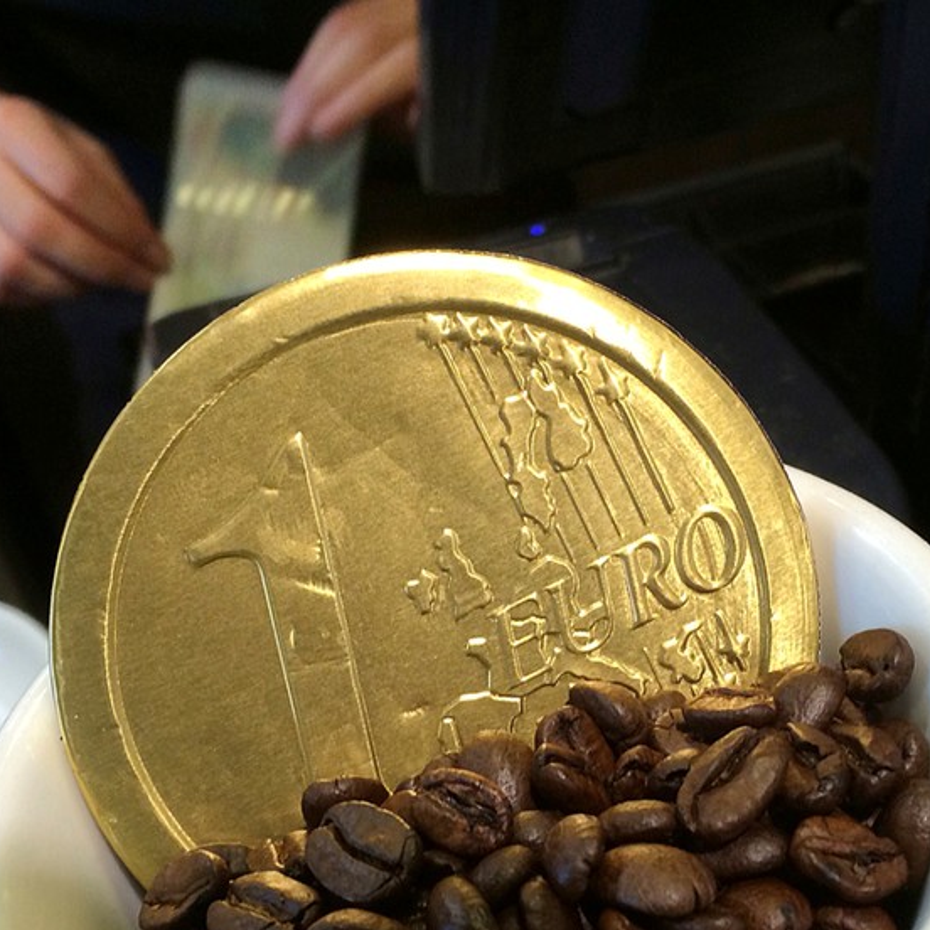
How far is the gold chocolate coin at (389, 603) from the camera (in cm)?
15.5
